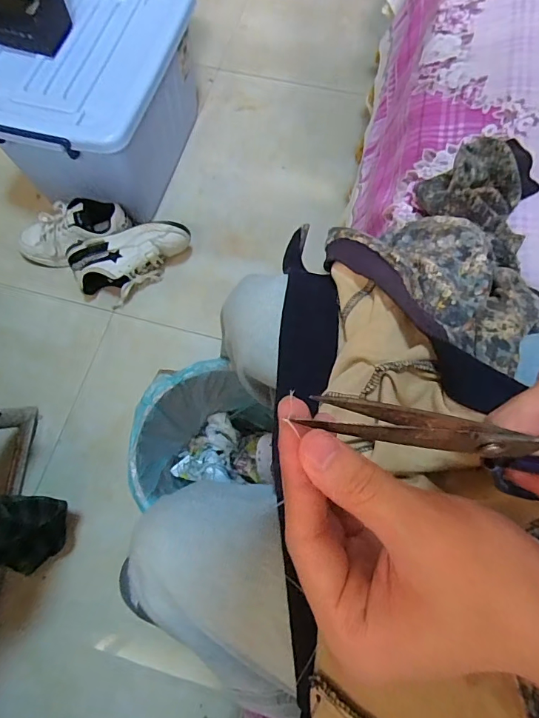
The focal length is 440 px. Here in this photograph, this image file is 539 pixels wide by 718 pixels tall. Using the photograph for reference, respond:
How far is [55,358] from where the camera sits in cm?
94.4

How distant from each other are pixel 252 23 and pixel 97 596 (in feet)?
5.15

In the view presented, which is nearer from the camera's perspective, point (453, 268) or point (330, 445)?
point (330, 445)

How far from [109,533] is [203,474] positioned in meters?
0.24

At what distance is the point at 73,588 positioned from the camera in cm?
80.4

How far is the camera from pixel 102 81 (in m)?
0.82

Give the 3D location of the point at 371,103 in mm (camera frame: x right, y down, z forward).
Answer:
(222, -559, 955)

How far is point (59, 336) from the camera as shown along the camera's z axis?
38.04 inches

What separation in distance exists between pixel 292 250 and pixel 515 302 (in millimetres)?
271

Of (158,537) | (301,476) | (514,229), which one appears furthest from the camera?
(514,229)

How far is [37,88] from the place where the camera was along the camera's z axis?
31.82 inches

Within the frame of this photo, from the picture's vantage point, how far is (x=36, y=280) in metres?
1.01

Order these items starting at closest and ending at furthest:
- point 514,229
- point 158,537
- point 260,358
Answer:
1. point 158,537
2. point 260,358
3. point 514,229

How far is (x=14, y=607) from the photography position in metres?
0.78

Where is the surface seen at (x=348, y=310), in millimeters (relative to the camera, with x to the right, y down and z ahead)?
(66, -41, 367)

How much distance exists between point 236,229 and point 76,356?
47.2cm

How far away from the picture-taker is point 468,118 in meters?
0.60

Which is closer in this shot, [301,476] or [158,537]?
[301,476]

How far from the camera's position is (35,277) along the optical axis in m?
1.01

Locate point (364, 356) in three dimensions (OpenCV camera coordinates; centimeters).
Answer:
(7.6, -0.2, 34.7)

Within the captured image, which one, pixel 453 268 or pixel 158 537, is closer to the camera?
pixel 158 537

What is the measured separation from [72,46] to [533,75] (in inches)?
32.04

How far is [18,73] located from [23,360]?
1.836ft
